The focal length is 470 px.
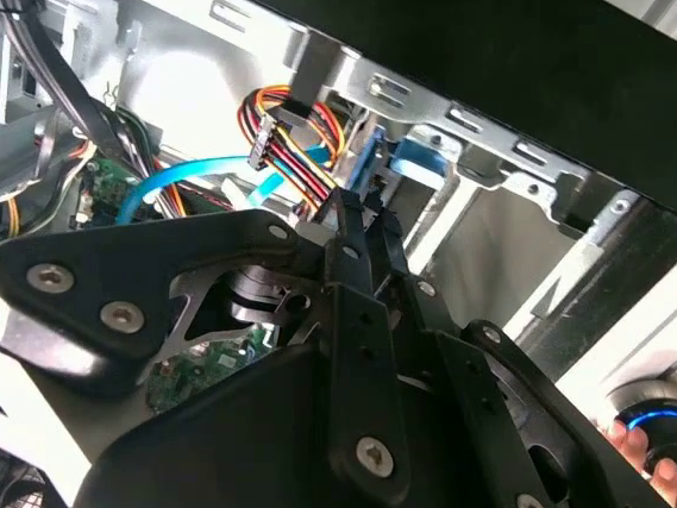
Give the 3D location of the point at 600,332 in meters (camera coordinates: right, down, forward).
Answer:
(0.089, 0.027, 0.161)

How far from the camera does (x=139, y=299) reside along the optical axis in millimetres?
75

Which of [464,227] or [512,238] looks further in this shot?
[464,227]

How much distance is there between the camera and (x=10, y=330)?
6.5 cm

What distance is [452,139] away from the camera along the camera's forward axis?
146 millimetres

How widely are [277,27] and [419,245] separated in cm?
8.7

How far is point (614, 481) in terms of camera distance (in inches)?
3.37

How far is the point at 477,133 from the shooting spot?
0.444ft

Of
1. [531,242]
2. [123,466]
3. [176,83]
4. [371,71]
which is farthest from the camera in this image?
[176,83]

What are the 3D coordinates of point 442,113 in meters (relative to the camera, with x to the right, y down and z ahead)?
(0.029, -0.040, 0.133)

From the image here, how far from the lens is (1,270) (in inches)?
2.62

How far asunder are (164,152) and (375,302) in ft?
0.896

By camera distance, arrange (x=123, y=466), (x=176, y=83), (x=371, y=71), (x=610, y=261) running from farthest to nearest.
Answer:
(x=176, y=83) > (x=610, y=261) > (x=371, y=71) > (x=123, y=466)

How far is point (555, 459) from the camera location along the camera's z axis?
0.098 metres

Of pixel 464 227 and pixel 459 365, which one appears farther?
pixel 464 227

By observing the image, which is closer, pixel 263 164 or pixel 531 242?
pixel 263 164

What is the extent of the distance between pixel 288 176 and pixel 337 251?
0.193 feet

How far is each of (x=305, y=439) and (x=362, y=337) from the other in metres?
0.022

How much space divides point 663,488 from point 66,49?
499mm

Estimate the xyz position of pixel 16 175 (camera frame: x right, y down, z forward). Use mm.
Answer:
(-167, -41, 238)

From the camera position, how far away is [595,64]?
0.392 ft

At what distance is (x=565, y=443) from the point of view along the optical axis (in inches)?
3.74

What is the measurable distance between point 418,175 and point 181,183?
178 millimetres
